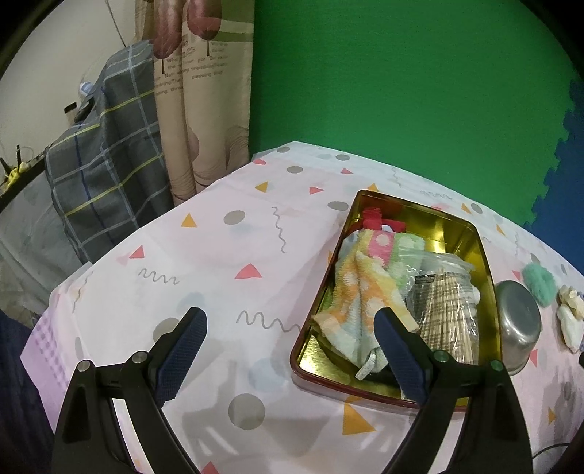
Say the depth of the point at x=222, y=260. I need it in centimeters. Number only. 25.2
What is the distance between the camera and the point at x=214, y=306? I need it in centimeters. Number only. 20.9
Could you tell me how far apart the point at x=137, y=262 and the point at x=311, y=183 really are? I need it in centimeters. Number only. 30.2
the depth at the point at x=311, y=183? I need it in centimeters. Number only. 37.8
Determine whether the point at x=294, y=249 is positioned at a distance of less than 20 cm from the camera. no
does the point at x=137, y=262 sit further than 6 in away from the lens yes
